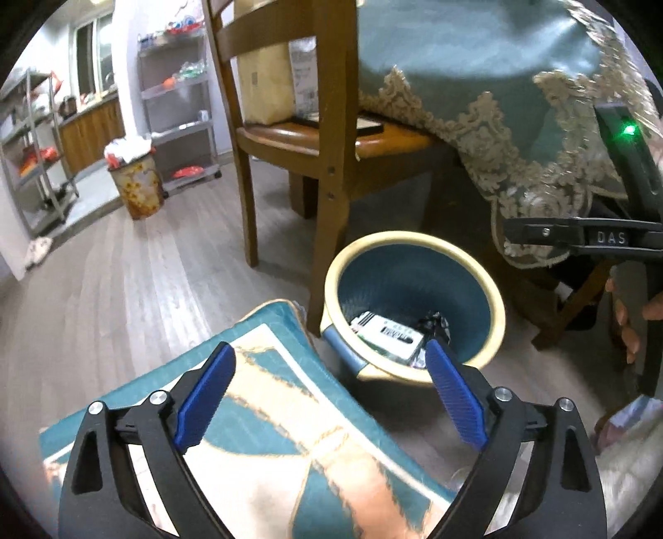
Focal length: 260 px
> I'd like the distance from the camera to the spot at (486, 298).
33.5 cm.
> Depth estimate for the full patterned can at (136, 185), please.
81.8 cm.
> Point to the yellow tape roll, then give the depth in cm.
I can't tell, because I don't see any yellow tape roll.
